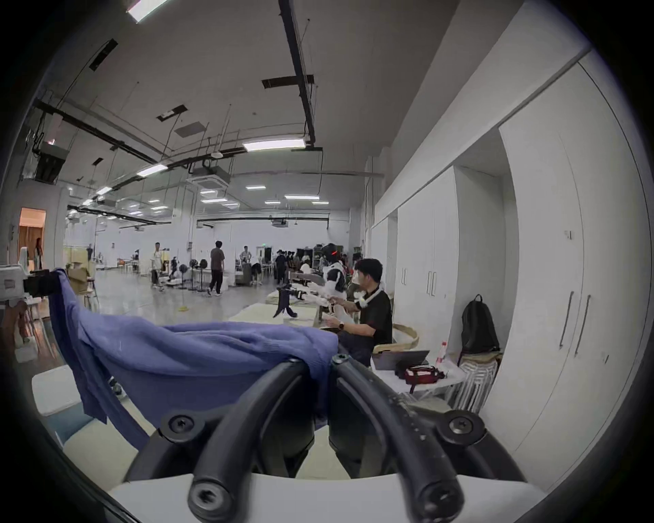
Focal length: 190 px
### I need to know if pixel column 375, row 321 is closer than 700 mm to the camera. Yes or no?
no

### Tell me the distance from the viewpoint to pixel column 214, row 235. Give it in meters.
7.253 m

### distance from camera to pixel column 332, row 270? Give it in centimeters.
228.9 cm

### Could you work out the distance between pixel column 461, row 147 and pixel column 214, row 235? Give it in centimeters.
846.2 cm

